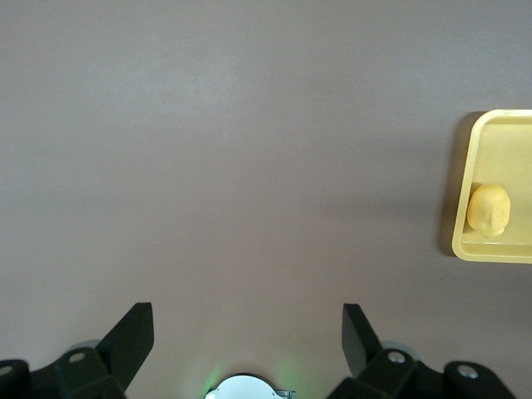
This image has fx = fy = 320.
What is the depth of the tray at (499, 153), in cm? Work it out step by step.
Actual size ≈ 26.5 cm
Opposite edges: (492, 110), (492, 261)
Apparent size = 261 − 110 = 151 px
Depth = focal length × actual size ÷ apparent size = 320 × 26.5 ÷ 151 = 56.2 cm
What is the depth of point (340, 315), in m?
0.654
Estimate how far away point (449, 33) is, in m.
0.504
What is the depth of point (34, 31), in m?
0.571
